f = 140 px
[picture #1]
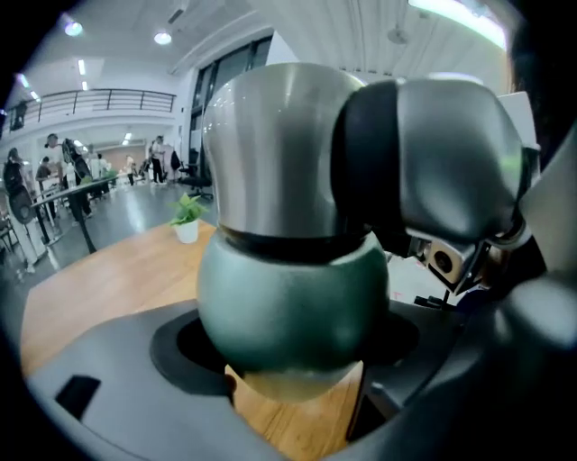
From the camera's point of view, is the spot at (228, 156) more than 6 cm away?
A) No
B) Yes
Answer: A) No
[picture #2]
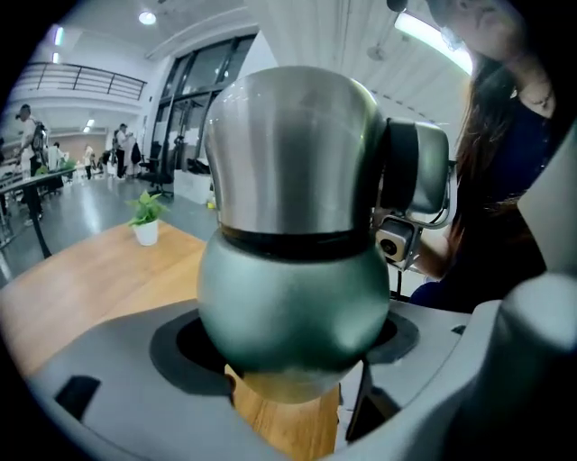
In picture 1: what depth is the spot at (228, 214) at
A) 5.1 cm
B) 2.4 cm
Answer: A) 5.1 cm
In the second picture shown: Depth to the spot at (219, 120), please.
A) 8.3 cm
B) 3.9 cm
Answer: B) 3.9 cm
